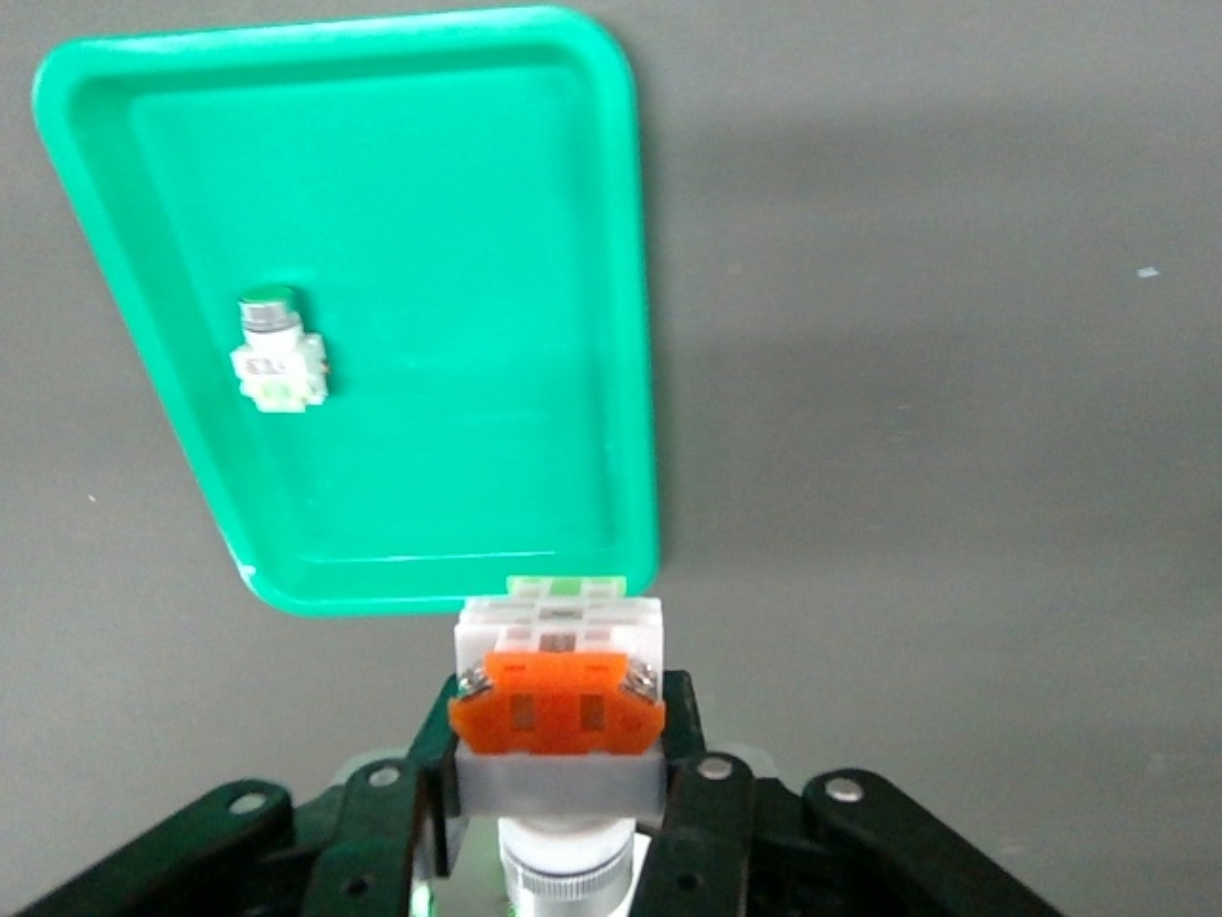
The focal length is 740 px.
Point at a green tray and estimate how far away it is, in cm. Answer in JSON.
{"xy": [430, 172], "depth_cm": 36.2}
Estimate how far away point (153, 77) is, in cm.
33.0
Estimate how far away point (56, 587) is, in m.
0.52
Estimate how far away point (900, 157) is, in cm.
35.2
